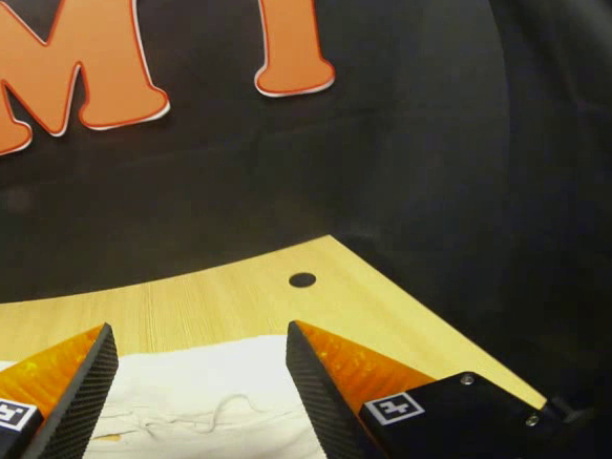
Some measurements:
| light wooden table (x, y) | (233, 301) |
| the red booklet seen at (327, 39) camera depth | Not in the image. |
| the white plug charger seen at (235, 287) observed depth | Not found. |
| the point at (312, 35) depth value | 56.5 centimeters. |
